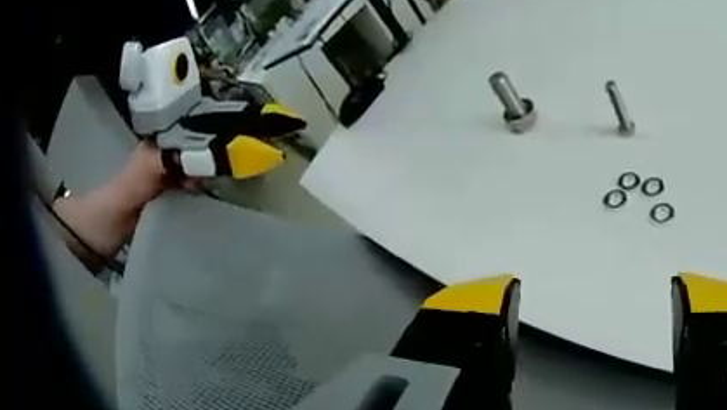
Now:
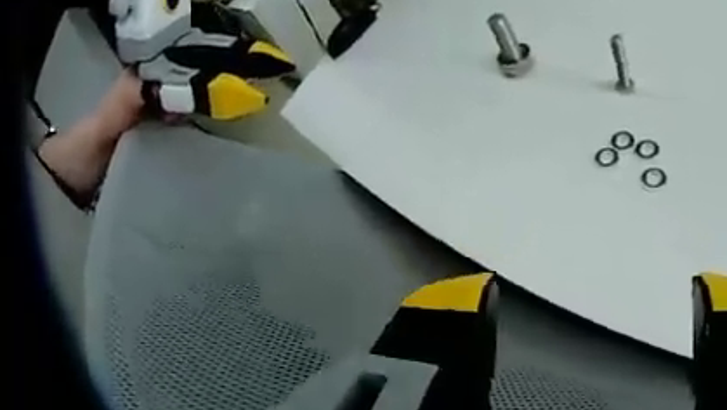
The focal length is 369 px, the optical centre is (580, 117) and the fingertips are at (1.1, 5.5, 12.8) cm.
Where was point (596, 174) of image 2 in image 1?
[605, 216]
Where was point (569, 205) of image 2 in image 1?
[582, 249]
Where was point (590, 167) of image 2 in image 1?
[599, 210]
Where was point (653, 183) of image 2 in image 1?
[662, 217]
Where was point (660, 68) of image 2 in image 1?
[656, 107]
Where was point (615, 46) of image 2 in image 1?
[611, 91]
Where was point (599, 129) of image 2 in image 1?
[605, 173]
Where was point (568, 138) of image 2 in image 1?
[575, 185]
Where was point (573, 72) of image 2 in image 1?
[575, 121]
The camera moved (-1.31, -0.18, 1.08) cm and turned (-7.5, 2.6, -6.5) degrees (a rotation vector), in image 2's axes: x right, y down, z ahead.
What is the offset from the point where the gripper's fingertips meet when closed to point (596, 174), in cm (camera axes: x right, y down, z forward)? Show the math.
Match in image 1: (605, 216)
Lens distortion: small
With the camera's turn undone = (605, 216) rotated by (7.5, -2.6, 6.5) degrees = (579, 167)
Shift in x = 579 - 596 = -17 px
Pixels from centre = 579 - 580 = -1 px
Depth = (focal length * move right - pixels from centre * move ahead) / shift = (369 * (-1.31) - (-1) * 1.08) / (-17) = (-483.39 - (-1.08)) / (-17) = -482.31 / (-17) = 28.4 cm
Right of the camera = (x - centre x) * depth / focal length = (596 - 580) * 28.4 / 369 = 1.2 cm
Down from the camera = (y - centre y) * depth / focal length = (174 - 117) * 28.4 / 369 = 4.4 cm
Offset = (right, down, depth) - fingertips = (1.2, 4.4, 28.4) - (1.1, 5.5, 12.8) = (0.1, -1.1, 15.6) cm
Would closing now pinch that exact spot? no
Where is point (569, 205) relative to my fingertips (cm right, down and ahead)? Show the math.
Match in image 1: (582, 249)
Lens distortion: too large to triangulate
Depth: about 27.6 cm
Right of the camera = (x - centre x) * depth / focal length = (569 - 580) * 27.6 / 369 = -0.8 cm
Down from the camera = (y - centre y) * depth / focal length = (205 - 117) * 27.6 / 369 = 6.6 cm
Offset = (right, down, depth) - fingertips = (-0.8, 6.6, 27.6) - (1.1, 5.5, 12.8) = (-1.9, 1.1, 14.8) cm
Would closing now pinch that exact spot? no
